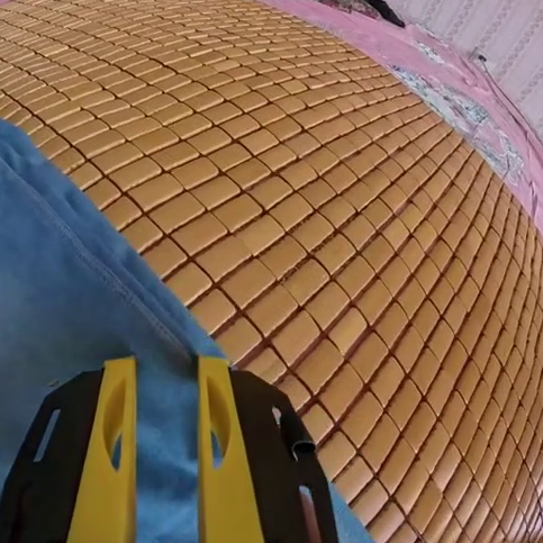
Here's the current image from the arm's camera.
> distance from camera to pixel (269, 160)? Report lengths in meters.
about 0.299 meters
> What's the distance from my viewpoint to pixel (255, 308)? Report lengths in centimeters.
about 21.5 centimeters
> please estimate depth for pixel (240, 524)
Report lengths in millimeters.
about 53 millimeters
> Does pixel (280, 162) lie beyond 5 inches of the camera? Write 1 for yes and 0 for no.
1
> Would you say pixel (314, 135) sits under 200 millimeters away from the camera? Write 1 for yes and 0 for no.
0
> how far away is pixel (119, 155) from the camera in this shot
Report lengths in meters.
about 0.240 meters
